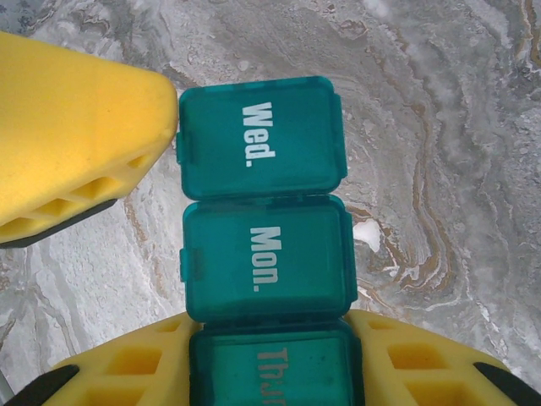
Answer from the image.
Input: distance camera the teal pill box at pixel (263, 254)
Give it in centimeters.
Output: about 7.6 centimeters
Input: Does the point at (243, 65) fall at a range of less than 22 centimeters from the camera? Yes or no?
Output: no
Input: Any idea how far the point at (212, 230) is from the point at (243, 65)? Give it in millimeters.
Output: about 245 millimeters
